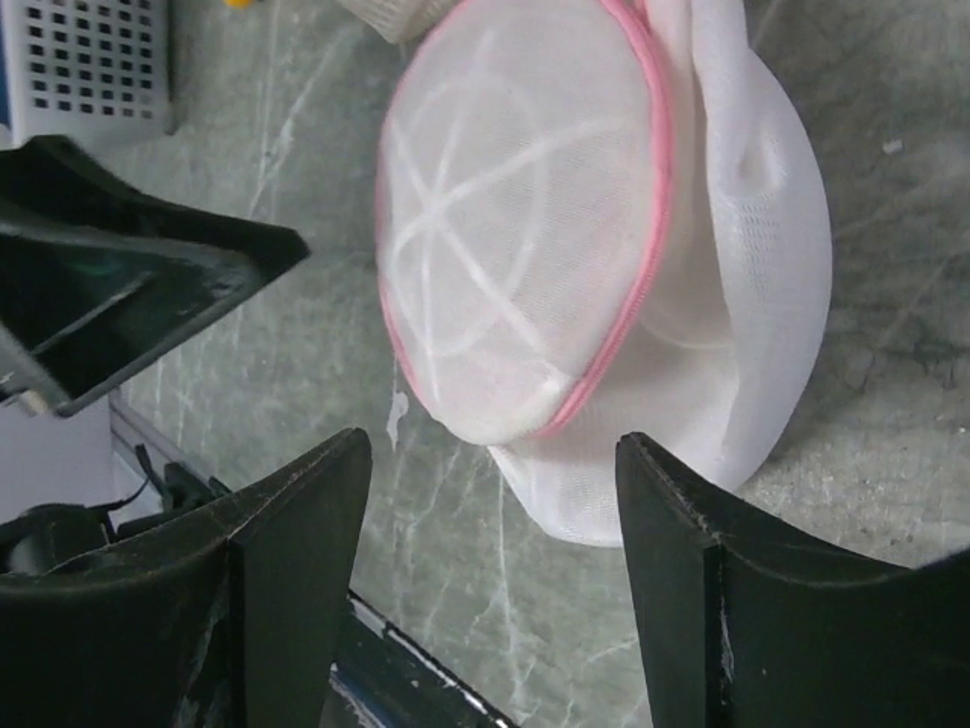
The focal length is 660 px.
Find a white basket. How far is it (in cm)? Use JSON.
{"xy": [84, 49], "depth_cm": 42.7}
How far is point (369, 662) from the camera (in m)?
0.385
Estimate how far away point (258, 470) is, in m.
0.469
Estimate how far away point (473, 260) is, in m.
0.195
